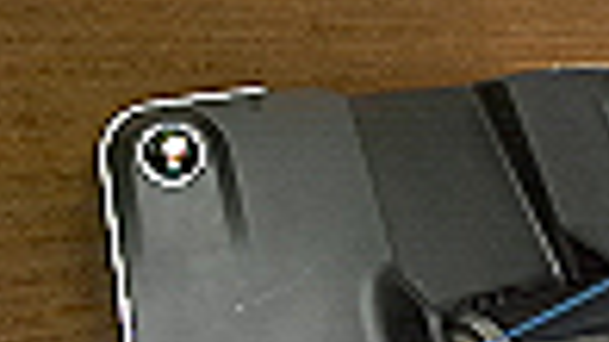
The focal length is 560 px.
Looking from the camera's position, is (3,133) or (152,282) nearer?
(152,282)

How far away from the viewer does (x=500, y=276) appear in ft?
1.765

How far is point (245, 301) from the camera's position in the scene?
0.454 m

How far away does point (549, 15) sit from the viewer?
2.886ft

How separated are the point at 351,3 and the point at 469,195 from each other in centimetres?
36.6

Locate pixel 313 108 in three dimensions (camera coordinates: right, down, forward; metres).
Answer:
(0.010, -0.059, 0.537)

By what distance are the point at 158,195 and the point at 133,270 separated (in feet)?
0.206

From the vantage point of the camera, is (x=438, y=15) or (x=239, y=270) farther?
(x=438, y=15)

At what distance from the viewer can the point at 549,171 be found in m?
0.570

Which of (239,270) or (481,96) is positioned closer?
(239,270)

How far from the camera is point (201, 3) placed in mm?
788

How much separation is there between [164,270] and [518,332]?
270 mm

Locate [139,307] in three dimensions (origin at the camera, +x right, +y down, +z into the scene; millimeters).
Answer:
(-124, 104, 440)

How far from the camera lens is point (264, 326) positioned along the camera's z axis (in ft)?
1.470

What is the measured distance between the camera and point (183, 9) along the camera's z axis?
781 millimetres

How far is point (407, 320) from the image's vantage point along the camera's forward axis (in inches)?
18.17

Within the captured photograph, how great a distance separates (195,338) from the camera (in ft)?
1.435

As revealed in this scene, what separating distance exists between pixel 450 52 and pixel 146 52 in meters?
0.388

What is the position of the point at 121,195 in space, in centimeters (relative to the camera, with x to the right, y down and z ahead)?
(-14.4, 2.0, 46.5)

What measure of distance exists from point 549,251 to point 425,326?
0.599ft

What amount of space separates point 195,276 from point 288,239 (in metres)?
0.081
